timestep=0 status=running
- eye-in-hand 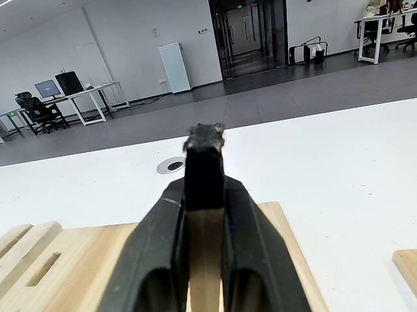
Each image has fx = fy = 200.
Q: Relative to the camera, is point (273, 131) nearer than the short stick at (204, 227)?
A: No
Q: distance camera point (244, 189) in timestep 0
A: 78 mm
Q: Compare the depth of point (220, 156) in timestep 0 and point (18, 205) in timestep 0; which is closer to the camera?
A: Point (220, 156) in timestep 0
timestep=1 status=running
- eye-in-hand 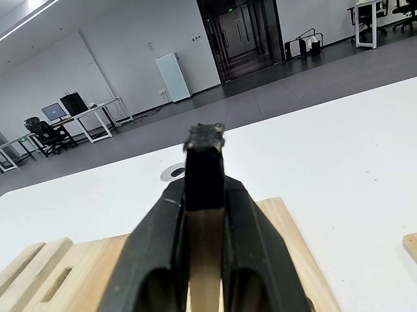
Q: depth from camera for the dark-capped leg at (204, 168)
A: 65 mm
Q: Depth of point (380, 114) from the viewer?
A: 290 mm
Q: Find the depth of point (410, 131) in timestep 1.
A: 236 mm
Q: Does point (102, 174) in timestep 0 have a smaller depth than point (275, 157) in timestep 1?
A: No
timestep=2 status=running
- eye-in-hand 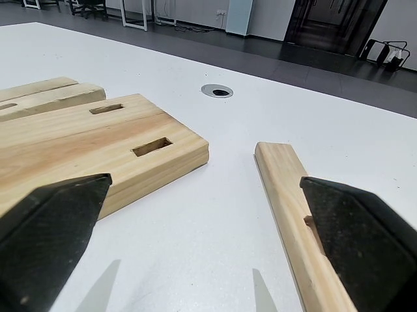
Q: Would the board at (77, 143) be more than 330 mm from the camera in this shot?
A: No
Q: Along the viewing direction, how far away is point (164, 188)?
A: 175 mm
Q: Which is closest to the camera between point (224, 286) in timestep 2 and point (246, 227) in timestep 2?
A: Point (224, 286) in timestep 2
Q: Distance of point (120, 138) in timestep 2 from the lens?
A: 184 mm
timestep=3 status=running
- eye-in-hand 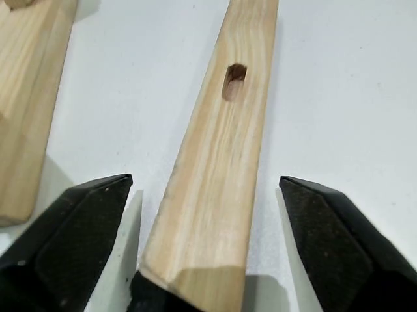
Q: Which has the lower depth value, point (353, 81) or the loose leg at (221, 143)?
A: The loose leg at (221, 143)
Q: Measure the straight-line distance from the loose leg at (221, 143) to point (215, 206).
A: 30 mm
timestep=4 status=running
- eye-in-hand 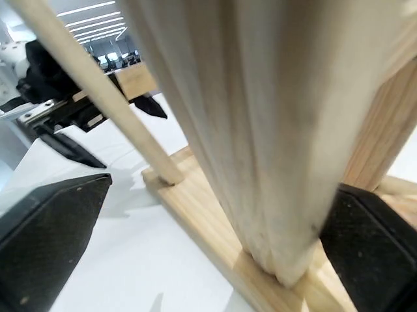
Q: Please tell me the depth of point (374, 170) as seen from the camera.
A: 143 mm
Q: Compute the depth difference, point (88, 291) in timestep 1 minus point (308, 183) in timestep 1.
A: -51 mm
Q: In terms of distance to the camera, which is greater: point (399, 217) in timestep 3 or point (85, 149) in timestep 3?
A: Point (85, 149) in timestep 3
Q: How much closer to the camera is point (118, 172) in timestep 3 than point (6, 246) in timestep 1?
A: 227 mm
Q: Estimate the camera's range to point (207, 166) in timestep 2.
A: 203 mm
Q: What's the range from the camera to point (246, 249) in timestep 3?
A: 73 mm
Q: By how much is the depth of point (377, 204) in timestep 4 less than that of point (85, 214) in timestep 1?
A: 282 mm
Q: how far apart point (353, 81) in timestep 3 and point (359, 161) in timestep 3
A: 60 mm
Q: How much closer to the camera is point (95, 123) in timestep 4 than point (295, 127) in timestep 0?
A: 147 mm
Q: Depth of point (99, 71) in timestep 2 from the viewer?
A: 364 mm
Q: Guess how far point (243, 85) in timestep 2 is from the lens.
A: 386 mm
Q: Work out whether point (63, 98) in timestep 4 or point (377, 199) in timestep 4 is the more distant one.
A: Point (63, 98) in timestep 4
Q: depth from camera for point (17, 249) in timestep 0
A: 226 mm
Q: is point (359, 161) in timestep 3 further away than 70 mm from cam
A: Yes
